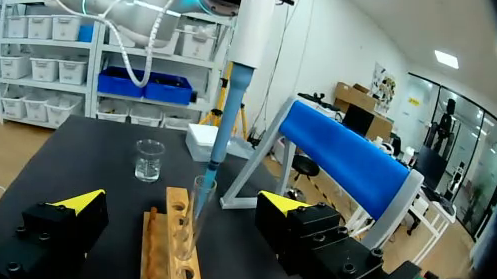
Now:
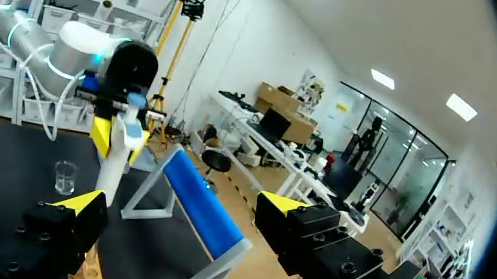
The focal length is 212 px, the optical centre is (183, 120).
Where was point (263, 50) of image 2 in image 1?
[333, 47]
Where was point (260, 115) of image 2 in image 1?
[342, 114]
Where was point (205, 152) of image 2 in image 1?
[292, 156]
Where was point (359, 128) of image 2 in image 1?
[433, 120]
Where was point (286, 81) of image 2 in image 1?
[359, 79]
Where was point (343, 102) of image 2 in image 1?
[414, 95]
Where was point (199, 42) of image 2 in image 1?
[271, 45]
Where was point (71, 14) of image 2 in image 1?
hidden
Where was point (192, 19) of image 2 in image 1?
hidden
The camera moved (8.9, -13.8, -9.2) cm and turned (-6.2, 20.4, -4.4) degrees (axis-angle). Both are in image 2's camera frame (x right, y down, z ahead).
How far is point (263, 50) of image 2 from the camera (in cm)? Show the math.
In image 1: (333, 47)
Lens distortion: too large to triangulate
Estimated depth ≈ 308.0 cm
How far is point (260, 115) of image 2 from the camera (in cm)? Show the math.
In image 1: (342, 114)
Lens distortion: too large to triangulate
Estimated depth ≈ 246.5 cm
